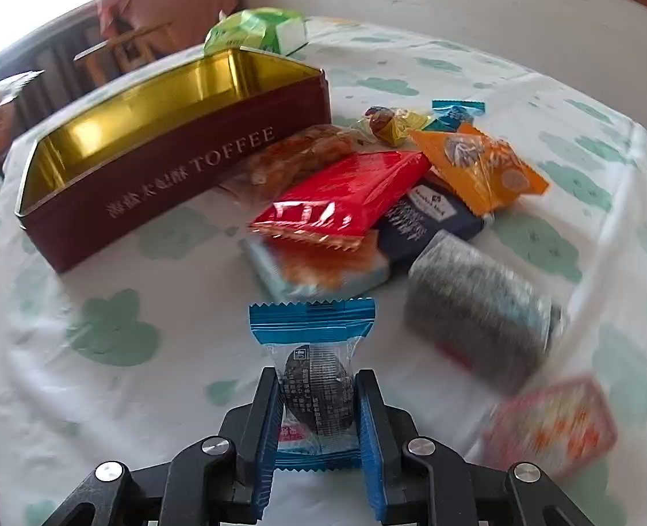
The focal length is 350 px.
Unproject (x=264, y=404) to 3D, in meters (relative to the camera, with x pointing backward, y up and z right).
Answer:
(-0.093, -0.040, -0.016)

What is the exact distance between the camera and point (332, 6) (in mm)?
1385

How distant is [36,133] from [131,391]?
1.921 feet

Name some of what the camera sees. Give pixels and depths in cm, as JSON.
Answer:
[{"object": "small red-patterned packet", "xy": [554, 427], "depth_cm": 9.0}, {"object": "dark round sweet", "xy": [315, 387], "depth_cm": 10.6}, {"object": "tin", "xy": [177, 168], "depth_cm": 20.6}]

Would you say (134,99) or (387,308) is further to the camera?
(134,99)

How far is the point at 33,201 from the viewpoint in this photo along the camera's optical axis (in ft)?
0.641

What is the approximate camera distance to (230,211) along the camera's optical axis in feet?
0.692

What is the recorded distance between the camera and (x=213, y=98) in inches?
13.71

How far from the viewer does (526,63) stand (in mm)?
878

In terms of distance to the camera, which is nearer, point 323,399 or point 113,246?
point 323,399

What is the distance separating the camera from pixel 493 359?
0.115 meters

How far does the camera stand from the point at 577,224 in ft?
0.608

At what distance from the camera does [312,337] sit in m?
0.112

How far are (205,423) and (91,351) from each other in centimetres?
7.9

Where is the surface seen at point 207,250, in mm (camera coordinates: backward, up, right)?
(-191, 7, -65)

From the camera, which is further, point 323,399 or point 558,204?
point 558,204

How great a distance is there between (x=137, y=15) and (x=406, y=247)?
7.816 ft

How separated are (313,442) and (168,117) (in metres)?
0.353
